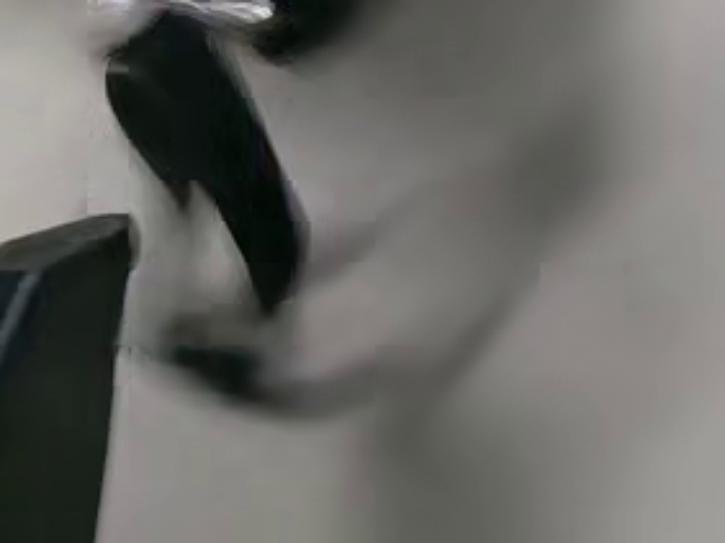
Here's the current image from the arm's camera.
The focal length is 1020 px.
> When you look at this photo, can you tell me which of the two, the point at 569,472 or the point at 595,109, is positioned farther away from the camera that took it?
The farther one is the point at 595,109.
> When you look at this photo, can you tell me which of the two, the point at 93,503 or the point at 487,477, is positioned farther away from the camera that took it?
The farther one is the point at 487,477.
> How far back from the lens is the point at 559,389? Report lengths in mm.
Roughly 142 millimeters.
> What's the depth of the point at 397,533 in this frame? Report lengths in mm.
Depth: 136 millimeters.
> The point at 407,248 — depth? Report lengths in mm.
Roughly 152 millimeters.
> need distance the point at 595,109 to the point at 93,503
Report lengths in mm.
Best guess: 108 millimeters.
